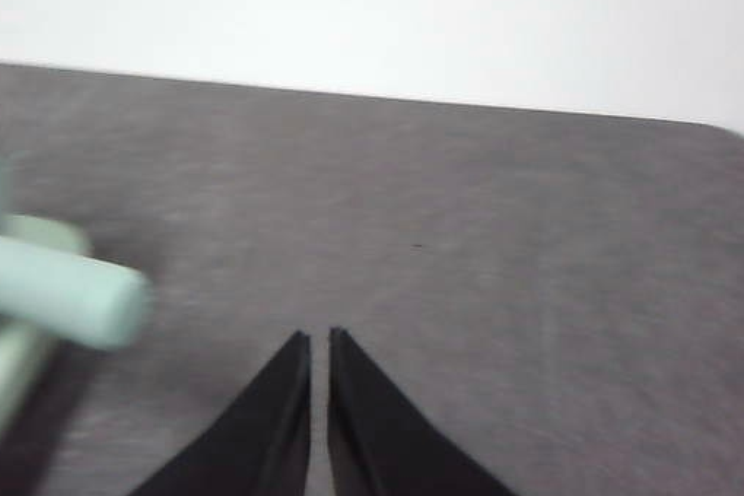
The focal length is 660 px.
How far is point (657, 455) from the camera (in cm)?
33.9
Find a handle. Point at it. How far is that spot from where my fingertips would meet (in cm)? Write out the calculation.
Where the fingertips would meet: at (321, 352), depth ≈ 12.3 cm
Handle: at (35, 285), depth ≈ 24.0 cm
Ahead = object depth - fingertip depth = 24.0 - 12.3 = 11.7 cm
Right of the fingertips ≈ -10.3 cm
Down from the fingertips ≈ 0.3 cm
Total distance = √(ahead² + right² + down²) = √(11.7² + (-10.3)² + 0.3²) = 15.6 cm
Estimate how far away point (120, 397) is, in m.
0.344
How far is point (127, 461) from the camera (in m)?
0.311
